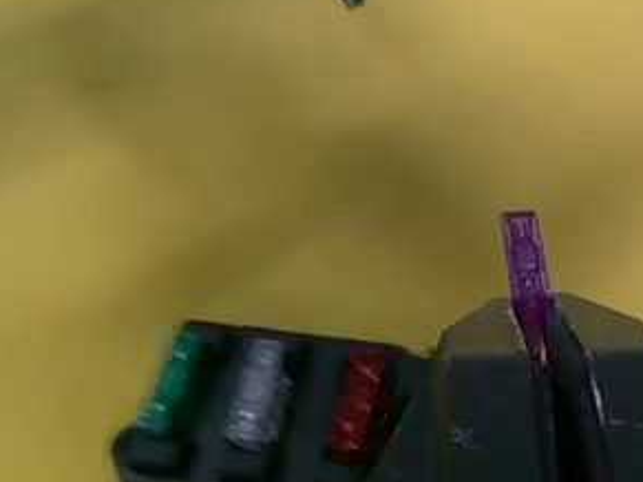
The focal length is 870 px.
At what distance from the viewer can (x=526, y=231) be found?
11.2 centimetres

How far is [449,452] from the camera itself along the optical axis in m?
0.07

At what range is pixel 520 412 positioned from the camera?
0.222 ft

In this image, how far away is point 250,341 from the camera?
167 mm

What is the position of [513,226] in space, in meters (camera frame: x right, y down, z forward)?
(0.026, -0.002, 0.115)

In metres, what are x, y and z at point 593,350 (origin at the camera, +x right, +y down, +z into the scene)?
(0.024, 0.010, 0.075)

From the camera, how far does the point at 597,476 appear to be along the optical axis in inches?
2.49

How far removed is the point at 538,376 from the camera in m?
0.07

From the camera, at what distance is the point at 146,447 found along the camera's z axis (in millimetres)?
150

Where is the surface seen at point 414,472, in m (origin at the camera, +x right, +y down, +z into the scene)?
(0.007, 0.018, 0.067)

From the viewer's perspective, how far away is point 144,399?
19.5cm

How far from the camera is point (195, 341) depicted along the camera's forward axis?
0.542ft
